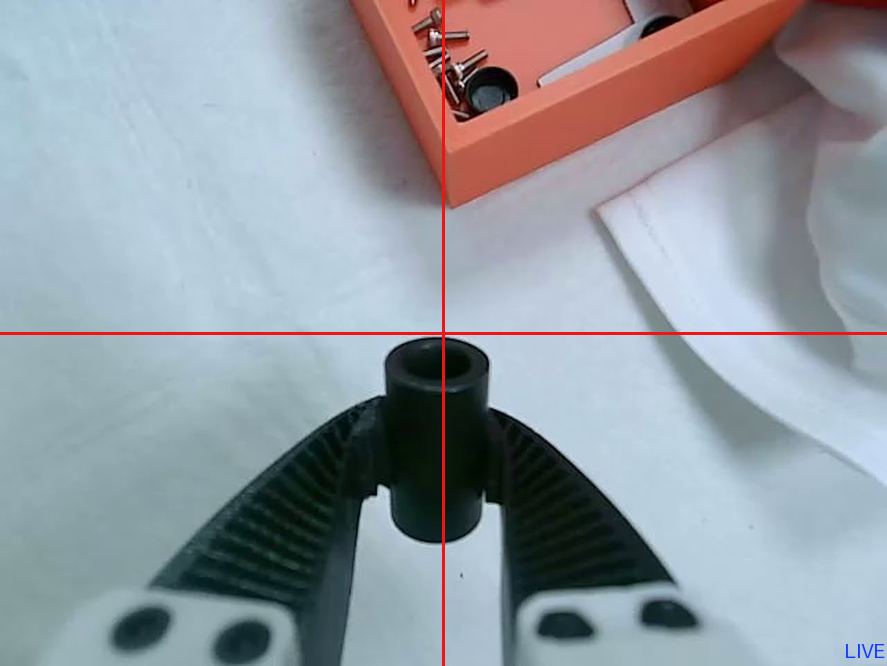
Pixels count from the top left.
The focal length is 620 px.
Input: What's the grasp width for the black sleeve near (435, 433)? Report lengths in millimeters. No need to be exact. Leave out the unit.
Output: 21
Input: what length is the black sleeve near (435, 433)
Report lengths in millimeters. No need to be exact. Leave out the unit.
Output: 44
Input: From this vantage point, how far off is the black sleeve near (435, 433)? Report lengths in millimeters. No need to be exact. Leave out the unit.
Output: 121
